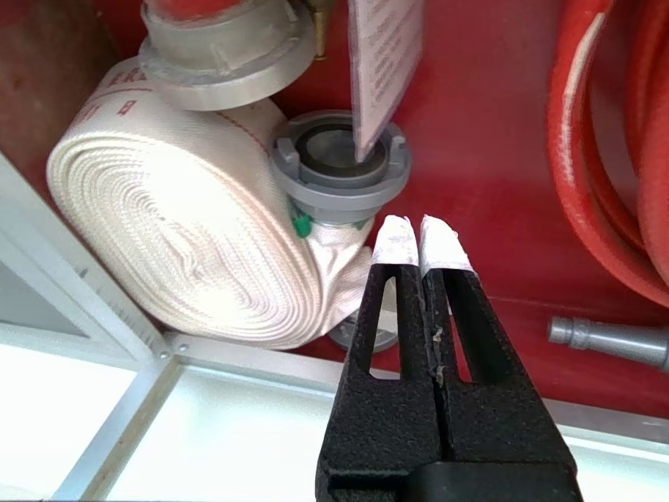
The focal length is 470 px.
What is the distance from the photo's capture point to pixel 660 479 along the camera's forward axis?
0.389 metres

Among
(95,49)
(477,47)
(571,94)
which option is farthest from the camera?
(95,49)

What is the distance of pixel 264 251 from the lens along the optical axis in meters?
0.394

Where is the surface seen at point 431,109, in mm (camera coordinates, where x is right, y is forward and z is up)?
(81, 390, 118)

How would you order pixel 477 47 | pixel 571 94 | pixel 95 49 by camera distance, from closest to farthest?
pixel 571 94
pixel 477 47
pixel 95 49

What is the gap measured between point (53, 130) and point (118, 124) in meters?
0.110

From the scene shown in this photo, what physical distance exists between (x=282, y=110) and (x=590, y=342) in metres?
0.365

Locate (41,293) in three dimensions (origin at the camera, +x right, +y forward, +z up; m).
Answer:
(-0.280, 0.478, -0.041)

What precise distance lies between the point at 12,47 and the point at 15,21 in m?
0.019

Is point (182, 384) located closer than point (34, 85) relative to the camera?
No

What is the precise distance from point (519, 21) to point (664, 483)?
403mm

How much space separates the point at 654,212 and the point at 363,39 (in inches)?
6.50

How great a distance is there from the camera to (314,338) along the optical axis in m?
0.498

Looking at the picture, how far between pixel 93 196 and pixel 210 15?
0.648ft

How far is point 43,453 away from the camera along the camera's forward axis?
58.5cm

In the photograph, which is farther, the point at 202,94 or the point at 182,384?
the point at 182,384

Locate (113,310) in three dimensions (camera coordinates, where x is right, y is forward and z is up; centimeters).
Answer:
(-20.5, 45.9, -5.5)

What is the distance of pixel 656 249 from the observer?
23.8cm

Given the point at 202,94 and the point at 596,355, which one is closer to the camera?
the point at 202,94

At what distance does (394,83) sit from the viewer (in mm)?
240

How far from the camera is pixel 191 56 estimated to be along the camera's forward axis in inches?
10.83

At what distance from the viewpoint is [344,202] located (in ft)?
1.126

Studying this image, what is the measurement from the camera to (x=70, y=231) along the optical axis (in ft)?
1.371
